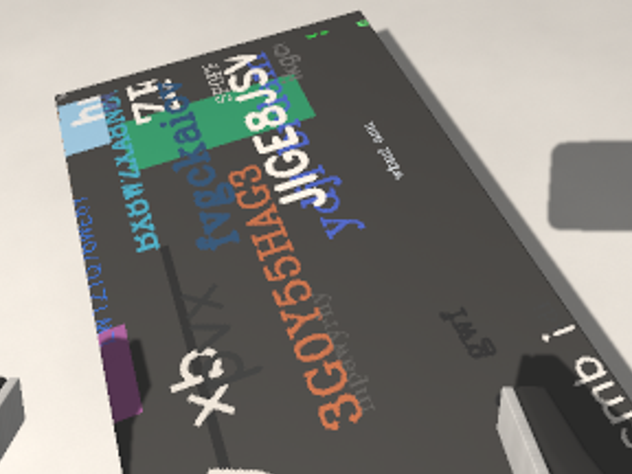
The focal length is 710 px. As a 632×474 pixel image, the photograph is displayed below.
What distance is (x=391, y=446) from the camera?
174 millimetres

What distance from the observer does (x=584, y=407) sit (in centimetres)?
17.6

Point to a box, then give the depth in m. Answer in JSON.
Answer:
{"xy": [363, 437], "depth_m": 0.175}

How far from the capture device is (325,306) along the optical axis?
197 mm

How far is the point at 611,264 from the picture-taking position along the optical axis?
240 mm

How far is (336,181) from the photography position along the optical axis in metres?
0.224

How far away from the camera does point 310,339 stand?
0.192 metres

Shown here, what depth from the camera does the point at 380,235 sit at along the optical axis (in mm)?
210
